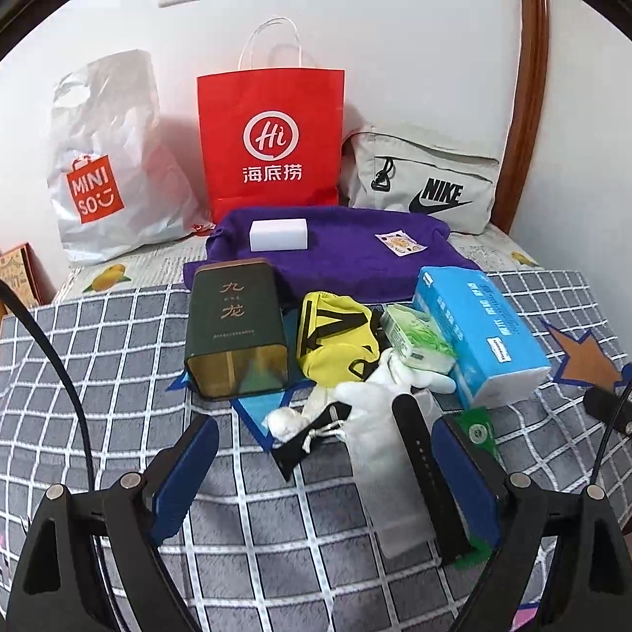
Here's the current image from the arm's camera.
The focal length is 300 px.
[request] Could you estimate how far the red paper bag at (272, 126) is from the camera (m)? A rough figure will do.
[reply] 0.37 m.
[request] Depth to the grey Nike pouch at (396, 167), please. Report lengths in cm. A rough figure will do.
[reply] 45 cm.
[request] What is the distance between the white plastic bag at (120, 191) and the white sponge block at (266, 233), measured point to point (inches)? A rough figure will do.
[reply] 9 in.
